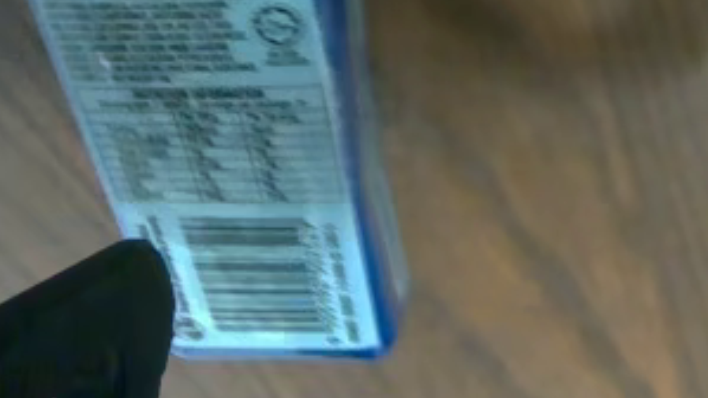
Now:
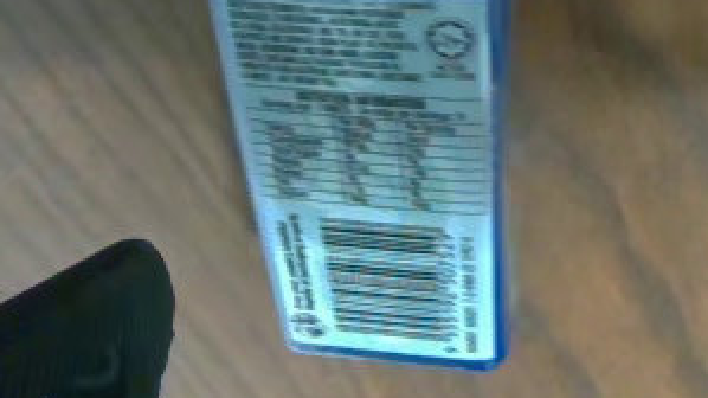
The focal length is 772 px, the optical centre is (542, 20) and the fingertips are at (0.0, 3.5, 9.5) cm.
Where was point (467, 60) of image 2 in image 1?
[299, 45]
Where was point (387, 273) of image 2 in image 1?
[256, 268]
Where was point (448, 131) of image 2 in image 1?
[292, 119]
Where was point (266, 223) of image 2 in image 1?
[126, 228]
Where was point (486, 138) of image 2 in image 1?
[332, 123]
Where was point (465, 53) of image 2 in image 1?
[295, 38]
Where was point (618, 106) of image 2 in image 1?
[483, 85]
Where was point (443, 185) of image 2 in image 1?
[297, 175]
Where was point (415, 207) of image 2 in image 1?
[272, 199]
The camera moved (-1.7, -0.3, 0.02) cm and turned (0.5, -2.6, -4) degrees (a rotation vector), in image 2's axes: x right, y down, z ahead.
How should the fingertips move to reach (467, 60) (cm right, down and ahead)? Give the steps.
Match in image 1: (299, 45)
Lens distortion: small
With the camera's turn undone = (299, 45) rotated by (-0.5, 2.6, 4) degrees = (336, 36)
Shift in x = 336 − 467 = -131 px
Pixels from centre = 336 − 542 = -206 px
Depth = (focal length × move right − pixels from centre × move ahead) ÷ shift = (772 × (-1.7) − (-206) × 0.02) ÷ (-131) = (-1312.4 − (-4.12)) ÷ (-131) = -1308.28 ÷ (-131) = 10.0 cm
Right of the camera = (x − centre x) × depth ÷ focal length = (467 − 542) × 10.0 ÷ 772 = -1.0 cm
Down from the camera = (y − centre y) × depth ÷ focal length = (60 − 20) × 10.0 ÷ 772 = 0.5 cm
Offset = (right, down, depth) − fingertips = (-1.0, 0.5, 10.0) − (0.0, 3.5, 9.5) = (-1.0, -3.0, 0.5) cm
Would closing now pinch that exact spot? no
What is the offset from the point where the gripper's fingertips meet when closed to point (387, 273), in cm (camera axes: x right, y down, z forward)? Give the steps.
Match in image 1: (256, 268)
Lens distortion: small
With the camera's turn undone = (256, 268) rotated by (-0.5, 2.6, 4) degrees = (278, 252)
Shift in x = 278 − 387 = -109 px
Pixels from centre = 278 − 542 = -264 px
Depth = (focal length × move right − pixels from centre × move ahead) ÷ shift = (772 × (-1.7) − (-264) × 0.02) ÷ (-109) = (-1312.4 − (-5.28)) ÷ (-109) = -1307.12 ÷ (-109) = 12.0 cm
Right of the camera = (x − centre x) × depth ÷ focal length = (387 − 542) × 12.0 ÷ 772 = -2.4 cm
Down from the camera = (y − centre y) × depth ÷ focal length = (273 − 20) × 12.0 ÷ 772 = 3.9 cm
Offset = (right, down, depth) − fingertips = (-2.4, 3.9, 12.0) − (0.0, 3.5, 9.5) = (-2.4, 0.4, 2.5) cm
Would closing now pinch that exact spot? no
